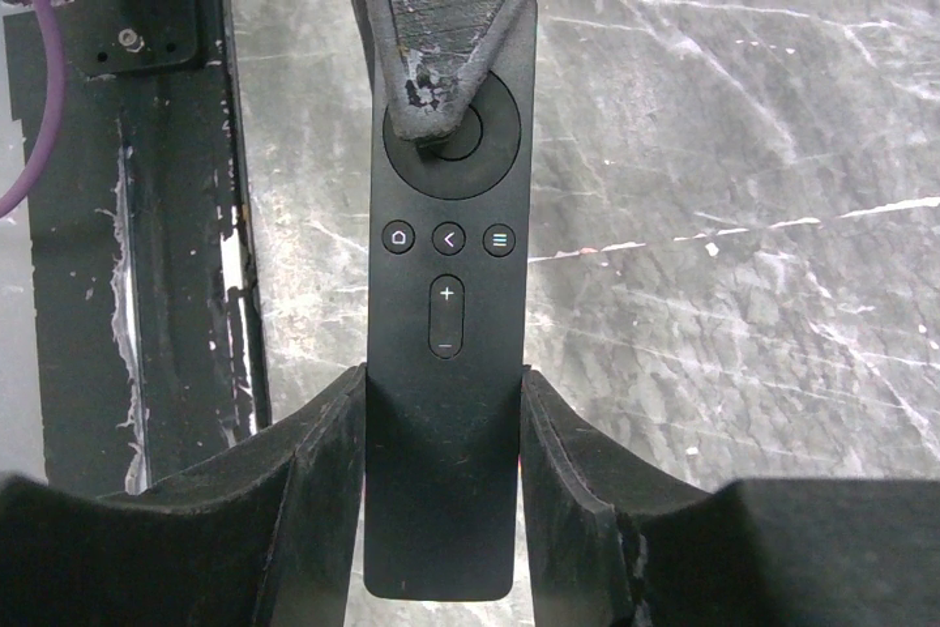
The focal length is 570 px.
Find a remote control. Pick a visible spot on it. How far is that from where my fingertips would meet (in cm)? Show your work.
Where the fingertips would meet: pixel (443, 382), depth ≈ 14.9 cm
Remote control: pixel (449, 188), depth ≈ 13.3 cm
Forward = object depth - fingertip depth = 13.3 - 14.9 = -1.6 cm
Right of the fingertips ≈ 0.2 cm
Down from the fingertips ≈ -4.7 cm
Distance = sqrt(forward^2 + right^2 + down^2) = sqrt((-1.6)^2 + 0.2^2 + (-4.7)^2) = 5.0 cm
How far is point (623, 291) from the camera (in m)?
0.314
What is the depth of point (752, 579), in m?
0.035
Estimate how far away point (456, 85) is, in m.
0.125
